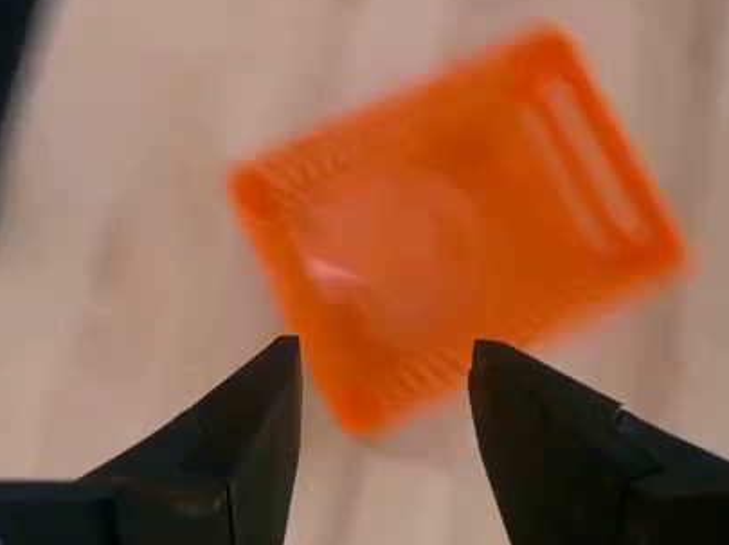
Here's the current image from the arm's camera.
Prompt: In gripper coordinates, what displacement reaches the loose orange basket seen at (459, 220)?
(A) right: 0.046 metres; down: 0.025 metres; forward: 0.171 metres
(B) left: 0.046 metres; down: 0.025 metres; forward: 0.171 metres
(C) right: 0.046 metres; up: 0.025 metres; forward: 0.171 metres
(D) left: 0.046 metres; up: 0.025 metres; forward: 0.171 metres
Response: A

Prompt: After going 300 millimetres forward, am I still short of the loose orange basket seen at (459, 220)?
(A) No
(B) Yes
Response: A

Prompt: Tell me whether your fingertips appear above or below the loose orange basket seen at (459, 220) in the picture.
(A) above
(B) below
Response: B

